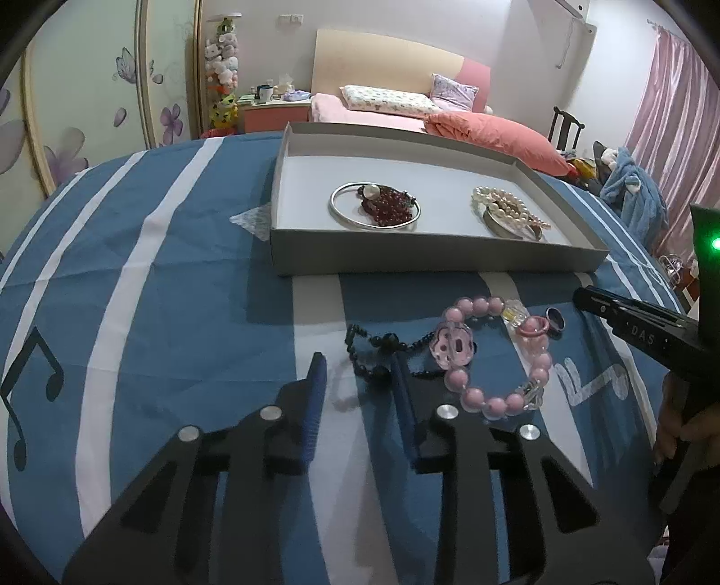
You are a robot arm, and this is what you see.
Operator: which one is more distant point (x=267, y=105) or the grey cardboard tray @ (x=432, y=259)
Answer in a sentence.
Robot: The farther one is point (x=267, y=105).
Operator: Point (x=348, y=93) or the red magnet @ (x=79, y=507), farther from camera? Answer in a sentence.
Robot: There isn't a red magnet in this view.
Operator: how far is point (x=372, y=182) from the metal cuff @ (x=498, y=224) in real life
Answer in a sentence.
Robot: The distance is about 12.4 centimetres.
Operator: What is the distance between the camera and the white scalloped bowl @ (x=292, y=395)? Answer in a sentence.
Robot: I can't find the white scalloped bowl in this picture.
